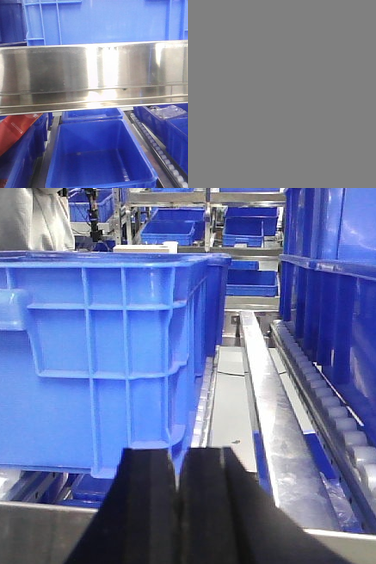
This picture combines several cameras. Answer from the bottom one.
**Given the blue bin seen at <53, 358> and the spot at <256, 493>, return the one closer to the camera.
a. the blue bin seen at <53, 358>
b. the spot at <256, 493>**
b

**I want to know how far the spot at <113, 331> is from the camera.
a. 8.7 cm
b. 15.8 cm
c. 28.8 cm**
c

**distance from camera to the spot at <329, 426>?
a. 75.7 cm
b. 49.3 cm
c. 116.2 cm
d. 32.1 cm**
b

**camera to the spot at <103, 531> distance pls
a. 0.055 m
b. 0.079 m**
b

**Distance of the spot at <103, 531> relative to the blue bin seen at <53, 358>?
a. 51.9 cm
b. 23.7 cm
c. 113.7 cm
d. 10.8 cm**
b

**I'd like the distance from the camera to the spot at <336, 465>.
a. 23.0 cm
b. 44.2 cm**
b

